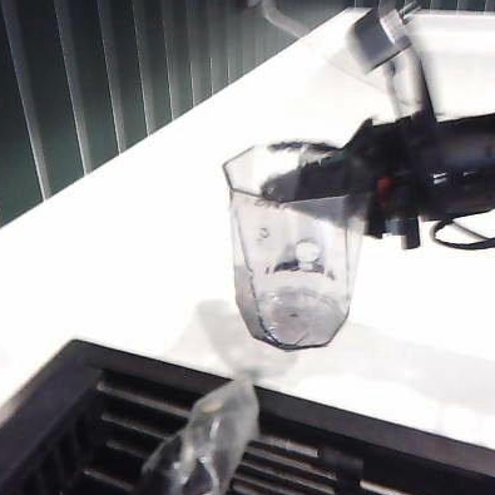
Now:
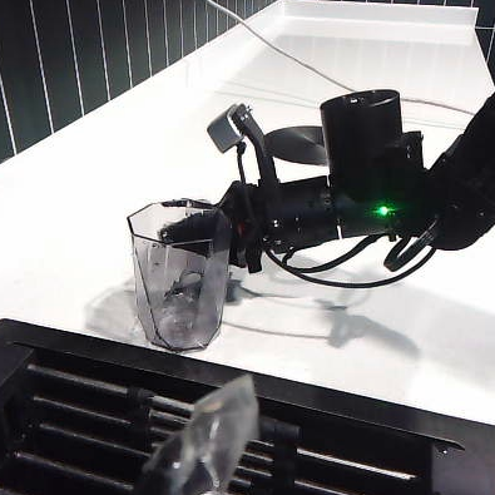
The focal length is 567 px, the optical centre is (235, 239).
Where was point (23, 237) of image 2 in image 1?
[91, 256]
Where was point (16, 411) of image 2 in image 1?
[86, 431]
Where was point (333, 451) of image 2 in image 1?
[399, 489]
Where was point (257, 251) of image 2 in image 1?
moved
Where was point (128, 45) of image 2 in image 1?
[191, 66]
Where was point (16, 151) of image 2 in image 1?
[87, 171]
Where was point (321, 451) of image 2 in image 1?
[386, 488]
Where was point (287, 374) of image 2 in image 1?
[350, 405]
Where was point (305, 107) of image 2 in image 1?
hidden
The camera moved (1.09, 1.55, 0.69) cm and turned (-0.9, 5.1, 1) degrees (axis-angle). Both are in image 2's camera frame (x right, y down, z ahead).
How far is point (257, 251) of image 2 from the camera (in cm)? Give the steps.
Match in image 1: it moved, so can't triangulate
Depth by eye ≈ 45.8 cm
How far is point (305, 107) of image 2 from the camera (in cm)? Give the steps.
Match in image 1: hidden, so can't triangulate
Depth by eye ≈ 104.7 cm
